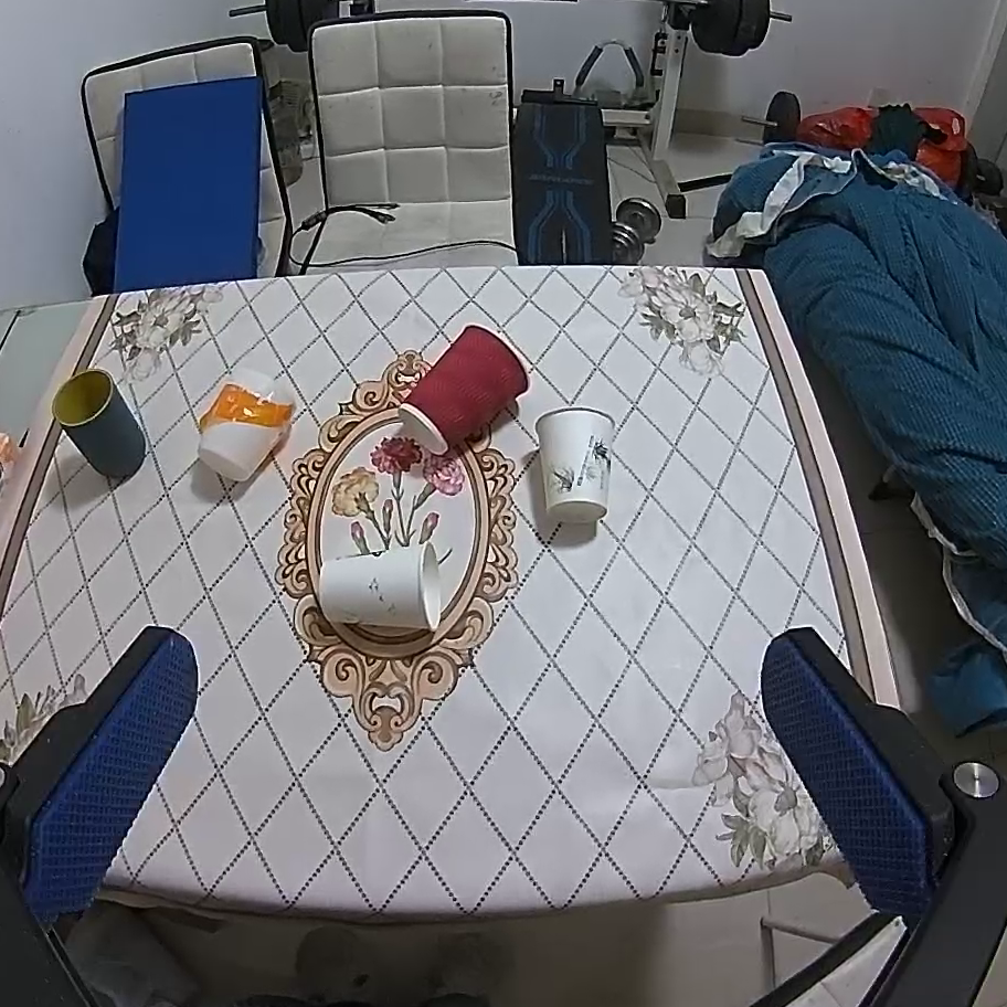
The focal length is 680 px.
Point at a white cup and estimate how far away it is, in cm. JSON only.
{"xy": [572, 437], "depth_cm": 58.6}
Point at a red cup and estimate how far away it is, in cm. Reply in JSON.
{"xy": [474, 382], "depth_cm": 61.9}
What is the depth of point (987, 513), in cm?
94.4
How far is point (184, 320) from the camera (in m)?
0.771
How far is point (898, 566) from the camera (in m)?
1.278
